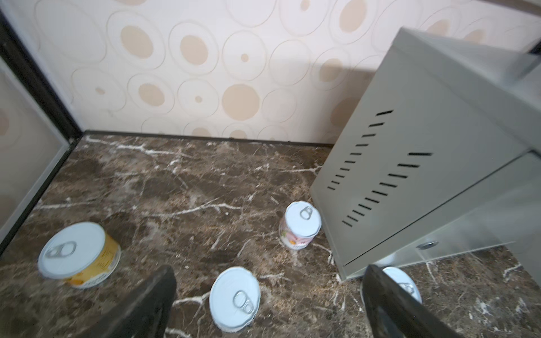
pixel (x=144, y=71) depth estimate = 43 cm
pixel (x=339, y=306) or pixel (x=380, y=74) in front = pixel (x=380, y=74)
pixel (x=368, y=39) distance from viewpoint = 45 cm
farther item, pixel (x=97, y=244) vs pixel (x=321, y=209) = pixel (x=321, y=209)
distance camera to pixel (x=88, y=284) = 30 cm
